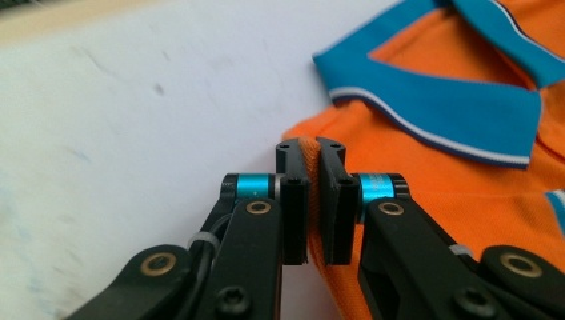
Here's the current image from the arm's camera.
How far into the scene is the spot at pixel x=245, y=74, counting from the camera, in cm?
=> 19.5 centimetres
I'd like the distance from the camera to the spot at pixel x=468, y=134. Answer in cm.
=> 17.0 centimetres
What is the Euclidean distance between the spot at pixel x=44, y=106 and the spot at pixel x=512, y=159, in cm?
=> 26.8 centimetres
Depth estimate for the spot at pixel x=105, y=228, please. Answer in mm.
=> 132 millimetres
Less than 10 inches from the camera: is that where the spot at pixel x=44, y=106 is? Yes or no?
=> yes
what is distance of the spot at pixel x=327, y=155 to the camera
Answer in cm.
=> 9.9 centimetres
